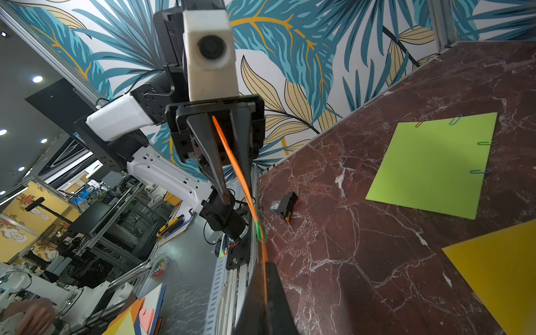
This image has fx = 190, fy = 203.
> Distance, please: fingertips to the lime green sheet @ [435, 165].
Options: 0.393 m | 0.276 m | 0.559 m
0.393 m
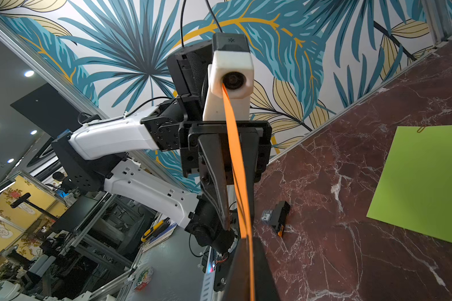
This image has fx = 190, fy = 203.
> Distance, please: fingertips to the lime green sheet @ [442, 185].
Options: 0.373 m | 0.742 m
0.373 m
